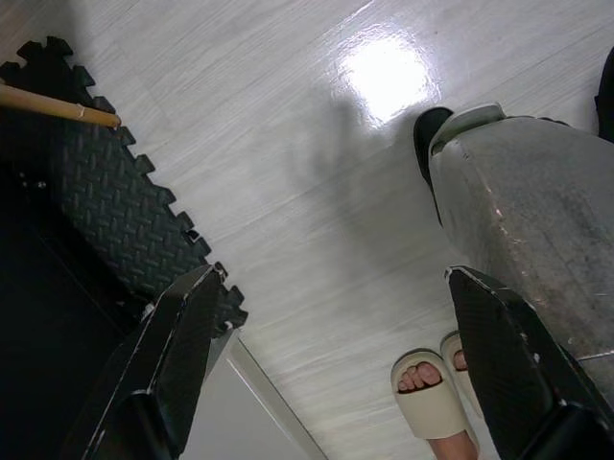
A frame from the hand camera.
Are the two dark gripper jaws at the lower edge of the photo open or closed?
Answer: Open
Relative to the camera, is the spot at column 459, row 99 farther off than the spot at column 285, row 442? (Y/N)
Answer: N
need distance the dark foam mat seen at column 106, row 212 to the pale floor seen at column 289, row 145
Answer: roughly 0.338 m
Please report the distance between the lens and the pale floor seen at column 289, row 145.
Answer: roughly 0.609 m
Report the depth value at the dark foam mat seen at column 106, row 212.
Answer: roughly 0.667 m
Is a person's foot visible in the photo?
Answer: Yes, a person's foot is visible near the bottom of the photo.
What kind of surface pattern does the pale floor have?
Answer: A streaked, wood-grain pattern
